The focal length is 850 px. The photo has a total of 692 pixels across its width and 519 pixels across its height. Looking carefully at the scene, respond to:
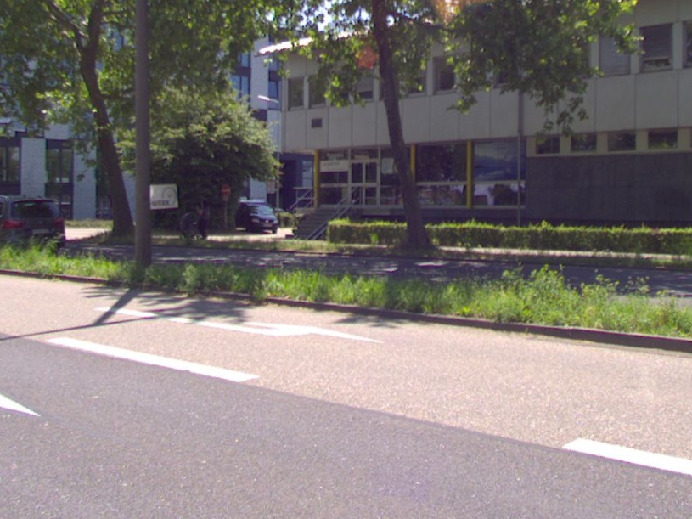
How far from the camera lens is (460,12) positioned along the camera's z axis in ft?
62.3

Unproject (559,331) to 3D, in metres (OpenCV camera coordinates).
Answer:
(2.31, 0.75, 9.15)

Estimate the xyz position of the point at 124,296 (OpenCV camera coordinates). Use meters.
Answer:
(-3.57, 0.56, 13.95)

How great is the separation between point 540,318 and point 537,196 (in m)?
23.0

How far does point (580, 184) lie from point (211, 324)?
22.7m

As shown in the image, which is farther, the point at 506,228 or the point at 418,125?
the point at 418,125

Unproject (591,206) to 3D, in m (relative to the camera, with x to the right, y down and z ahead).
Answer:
(8.89, -1.86, 30.27)

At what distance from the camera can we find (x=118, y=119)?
3609cm

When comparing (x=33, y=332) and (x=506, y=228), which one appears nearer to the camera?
(x=33, y=332)

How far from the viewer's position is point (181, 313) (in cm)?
1156

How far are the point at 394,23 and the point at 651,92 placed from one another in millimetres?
9596

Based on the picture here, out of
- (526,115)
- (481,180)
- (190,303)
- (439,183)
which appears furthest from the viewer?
(439,183)

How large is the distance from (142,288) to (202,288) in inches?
54.9

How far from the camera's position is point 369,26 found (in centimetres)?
2485

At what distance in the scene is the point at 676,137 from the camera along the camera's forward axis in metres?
29.8

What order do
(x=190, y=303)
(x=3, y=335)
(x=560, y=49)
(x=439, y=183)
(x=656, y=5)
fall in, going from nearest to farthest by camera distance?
(x=3, y=335), (x=190, y=303), (x=560, y=49), (x=656, y=5), (x=439, y=183)

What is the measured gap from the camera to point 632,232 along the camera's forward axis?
24.0 metres

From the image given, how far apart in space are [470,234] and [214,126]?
70.5 feet

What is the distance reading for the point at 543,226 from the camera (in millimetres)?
25938

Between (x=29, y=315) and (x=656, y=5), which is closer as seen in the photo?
(x=29, y=315)

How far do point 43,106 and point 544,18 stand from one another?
22156 millimetres

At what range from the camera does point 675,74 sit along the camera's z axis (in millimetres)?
27321

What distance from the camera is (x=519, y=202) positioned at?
35.8m
